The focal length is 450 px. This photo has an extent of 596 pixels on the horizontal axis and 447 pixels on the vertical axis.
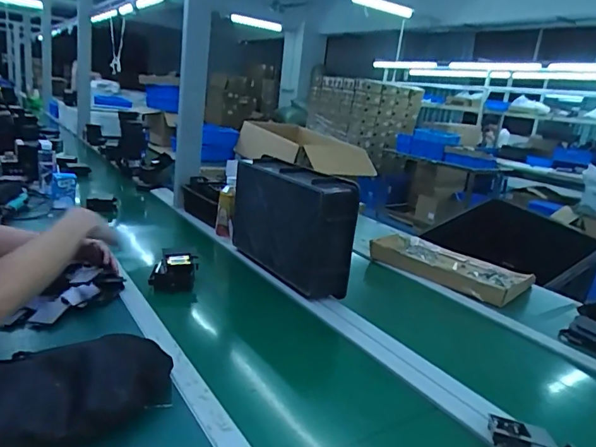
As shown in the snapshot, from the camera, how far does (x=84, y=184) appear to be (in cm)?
219.6

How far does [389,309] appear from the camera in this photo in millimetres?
1322

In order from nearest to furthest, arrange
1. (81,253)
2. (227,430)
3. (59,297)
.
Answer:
(227,430)
(59,297)
(81,253)

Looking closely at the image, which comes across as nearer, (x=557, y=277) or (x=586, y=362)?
(x=586, y=362)

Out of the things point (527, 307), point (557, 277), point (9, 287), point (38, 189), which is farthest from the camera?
point (38, 189)

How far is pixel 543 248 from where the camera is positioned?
168.2 centimetres

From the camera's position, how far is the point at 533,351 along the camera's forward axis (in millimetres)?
996

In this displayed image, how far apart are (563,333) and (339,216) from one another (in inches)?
22.38

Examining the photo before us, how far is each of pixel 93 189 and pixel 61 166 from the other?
360 millimetres

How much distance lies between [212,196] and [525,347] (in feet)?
3.392

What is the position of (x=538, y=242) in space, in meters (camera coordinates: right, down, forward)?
(0.903, 0.072, 1.696)

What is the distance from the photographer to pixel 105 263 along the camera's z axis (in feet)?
3.312

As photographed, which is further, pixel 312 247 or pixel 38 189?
pixel 38 189

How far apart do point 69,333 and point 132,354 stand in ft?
0.816

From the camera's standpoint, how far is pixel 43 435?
526 millimetres

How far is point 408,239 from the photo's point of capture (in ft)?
4.992

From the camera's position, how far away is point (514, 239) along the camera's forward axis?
1.733 m

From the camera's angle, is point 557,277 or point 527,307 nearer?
point 527,307

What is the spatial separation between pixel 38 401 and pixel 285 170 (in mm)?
750

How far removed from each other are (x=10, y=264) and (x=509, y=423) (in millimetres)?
770

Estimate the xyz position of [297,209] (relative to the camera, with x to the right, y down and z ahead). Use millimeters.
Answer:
(-2, -33, 1052)

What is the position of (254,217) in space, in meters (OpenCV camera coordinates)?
(-0.121, -0.017, 1.248)

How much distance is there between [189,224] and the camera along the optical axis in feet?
5.395
